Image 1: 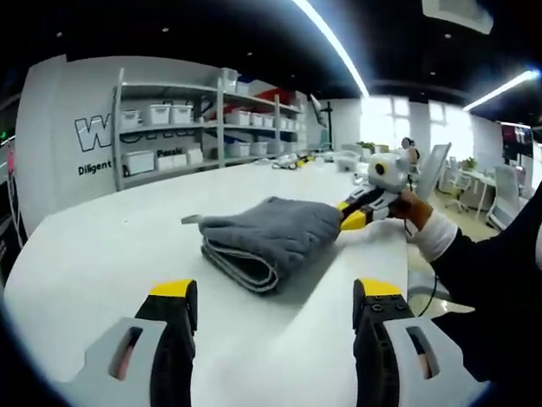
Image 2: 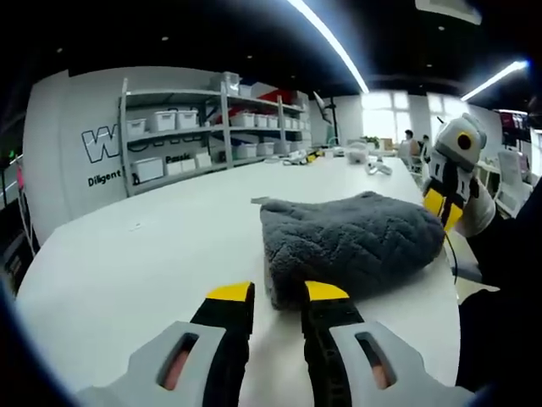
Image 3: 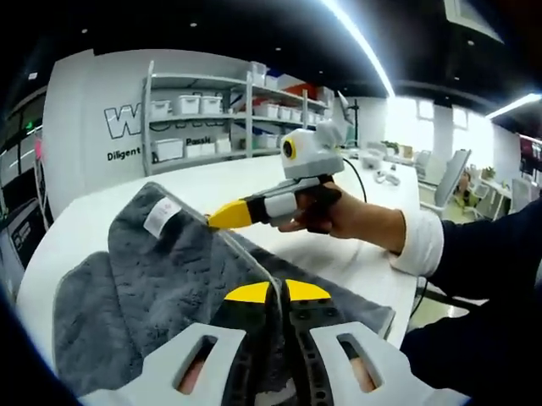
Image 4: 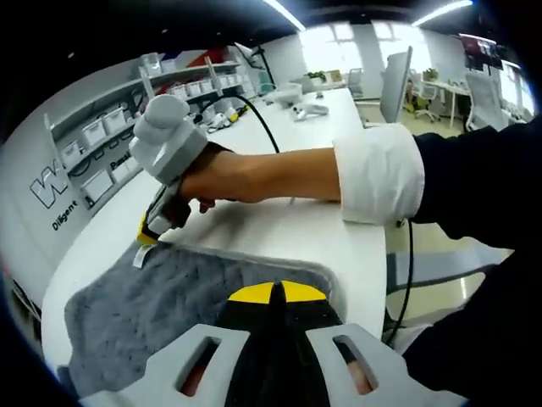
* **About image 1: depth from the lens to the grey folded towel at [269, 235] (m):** 0.20
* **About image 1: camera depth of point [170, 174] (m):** 2.50
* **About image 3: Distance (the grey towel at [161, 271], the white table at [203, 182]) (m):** 0.59
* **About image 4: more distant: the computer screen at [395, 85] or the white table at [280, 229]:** computer screen
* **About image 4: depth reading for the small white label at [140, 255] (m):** 0.20
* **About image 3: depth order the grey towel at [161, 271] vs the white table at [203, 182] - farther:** white table
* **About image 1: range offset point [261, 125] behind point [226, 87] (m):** 0.78
